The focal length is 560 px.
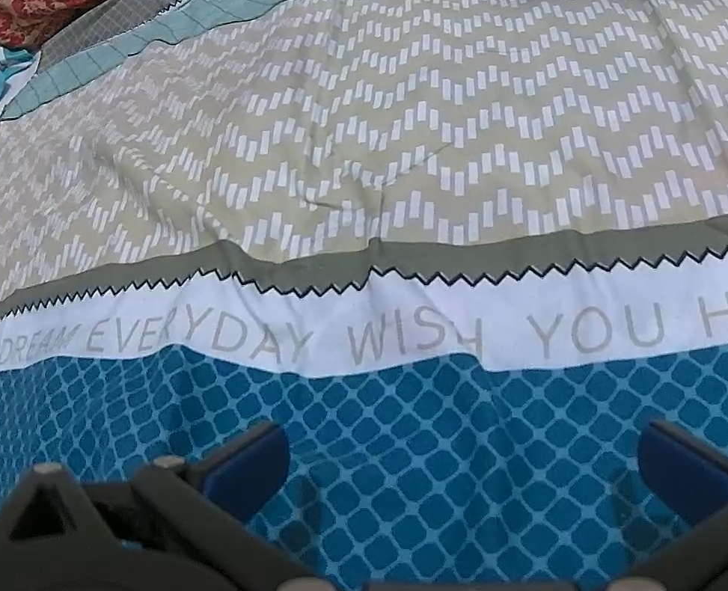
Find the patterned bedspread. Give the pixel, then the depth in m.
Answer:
(457, 134), 0.280 m

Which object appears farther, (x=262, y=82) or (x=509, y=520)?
(x=262, y=82)

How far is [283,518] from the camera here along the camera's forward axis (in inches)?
7.76

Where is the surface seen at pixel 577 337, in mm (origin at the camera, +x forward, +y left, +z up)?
(202, -81, -16)

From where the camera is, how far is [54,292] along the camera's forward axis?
12.48 inches

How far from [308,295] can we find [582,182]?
13.5cm

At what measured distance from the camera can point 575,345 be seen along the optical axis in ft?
0.659

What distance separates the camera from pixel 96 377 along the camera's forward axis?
0.262m

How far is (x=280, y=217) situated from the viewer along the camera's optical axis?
282 mm

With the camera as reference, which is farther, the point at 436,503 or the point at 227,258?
the point at 227,258

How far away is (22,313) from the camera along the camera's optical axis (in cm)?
32.5

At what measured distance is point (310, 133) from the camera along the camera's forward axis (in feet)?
1.026

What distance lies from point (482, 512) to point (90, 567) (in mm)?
139

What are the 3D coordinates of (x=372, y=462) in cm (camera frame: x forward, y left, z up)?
(20.0, -0.2, -6.1)

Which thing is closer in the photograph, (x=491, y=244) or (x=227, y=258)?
(x=491, y=244)

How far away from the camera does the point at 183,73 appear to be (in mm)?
416

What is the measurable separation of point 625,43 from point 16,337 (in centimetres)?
42.2

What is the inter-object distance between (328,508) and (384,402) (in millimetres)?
47
